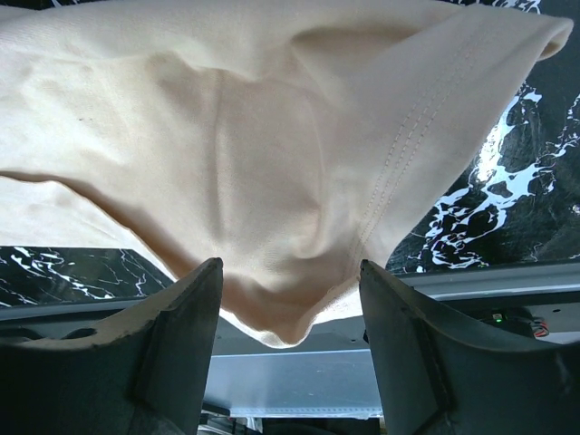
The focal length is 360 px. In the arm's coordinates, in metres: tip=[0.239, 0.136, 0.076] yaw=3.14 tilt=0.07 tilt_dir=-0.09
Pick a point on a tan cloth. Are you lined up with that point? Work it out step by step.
Tan cloth: pixel (278, 138)
Where the gripper would land: (292, 232)
Offset right in the picture ≈ -0.007 m
Offset up in the picture ≈ 0.033 m
Picture right, in the arm's axes = (cos(yaw), sin(yaw)) = (cos(3.14), sin(3.14)) = (-1.000, 0.002)
Picture up, in the arm's axes = (-sin(yaw), cos(yaw)) = (-0.002, -1.000)
Move = offset right × picture right + offset up × picture up = -0.007 × (-1.000, 0.002) + 0.033 × (-0.002, -1.000) = (0.007, -0.033) m
New position = tip + move = (0.239, 0.136) + (0.007, -0.033) = (0.246, 0.103) m
Distance to move = √(0.007² + (-0.033)²) = 0.034 m
Lined up (within 0.02 m)? 0.034 ≥ 0.02, so no
